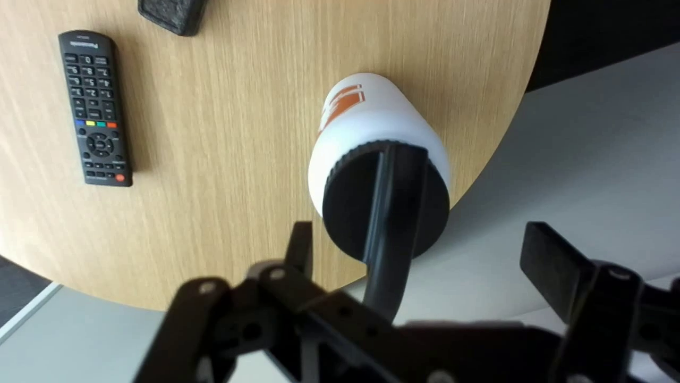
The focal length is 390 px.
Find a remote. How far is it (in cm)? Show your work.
Pixel: (88, 48)
Opposite edges: (85, 31), (105, 185)
Size in the image = √((105 − 85)² + (185 − 31)²) = 155 px
Physical size ≈ 15.4 cm
Depth = focal length × physical size ÷ size in the image = 390 × 15.4 ÷ 155 = 38.7 cm
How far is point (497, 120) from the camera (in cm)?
42.1
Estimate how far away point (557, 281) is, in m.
0.134
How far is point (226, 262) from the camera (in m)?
0.485
